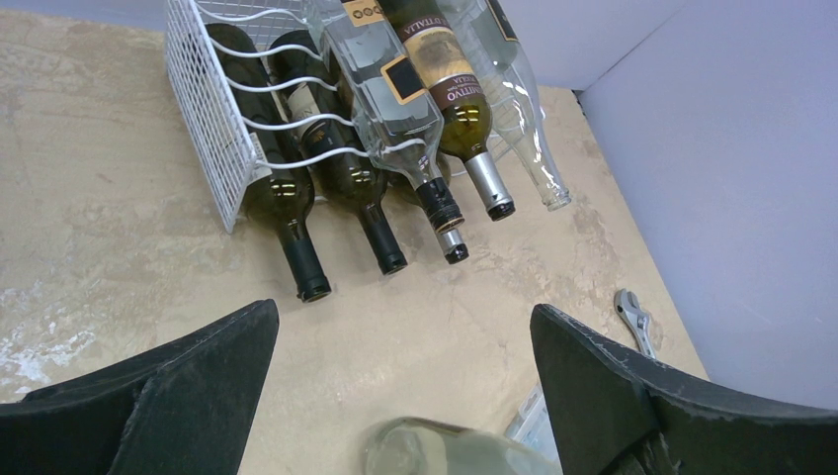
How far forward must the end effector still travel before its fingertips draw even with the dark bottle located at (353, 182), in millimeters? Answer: approx. 262 mm
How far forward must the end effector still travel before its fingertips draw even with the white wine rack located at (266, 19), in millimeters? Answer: approx. 364 mm
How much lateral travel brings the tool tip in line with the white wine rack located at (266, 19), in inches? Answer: 5.9 in left
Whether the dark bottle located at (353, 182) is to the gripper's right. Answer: no
